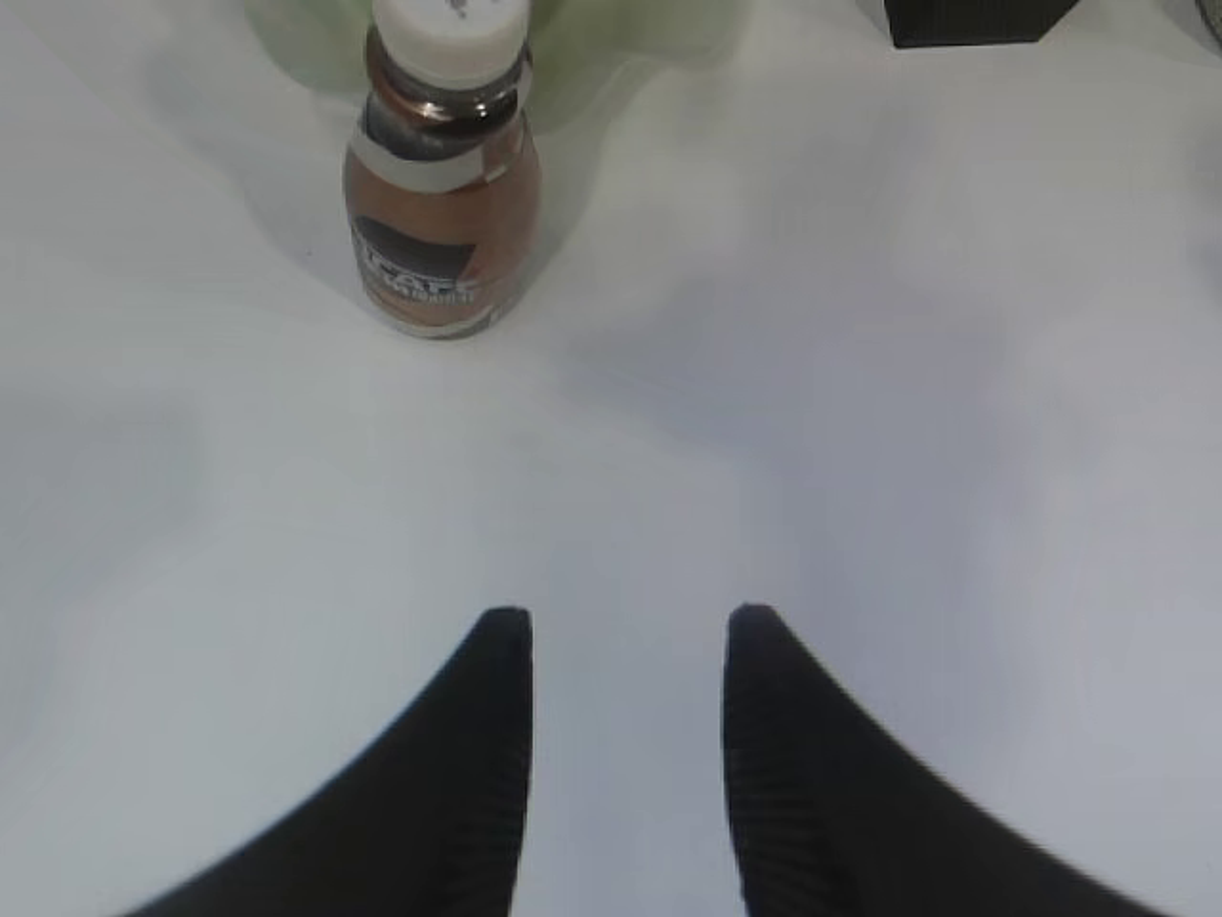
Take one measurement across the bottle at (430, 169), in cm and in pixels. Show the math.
Physical span ~ 5.2 cm
Edges: (346, 169), (539, 169)
Span in pixels = 539 - 346 = 193 px
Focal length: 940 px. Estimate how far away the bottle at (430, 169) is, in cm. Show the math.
Depth = focal length * physical span / span in pixels = 940 * 5.2 / 193 = 25.3 cm
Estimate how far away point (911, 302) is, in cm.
38.4
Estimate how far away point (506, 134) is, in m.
0.23
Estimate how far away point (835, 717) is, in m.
0.09
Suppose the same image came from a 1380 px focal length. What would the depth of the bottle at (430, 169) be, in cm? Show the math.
Depth = focal length * physical span / span in pixels = 1380 * 5.2 / 193 = 37.2 cm
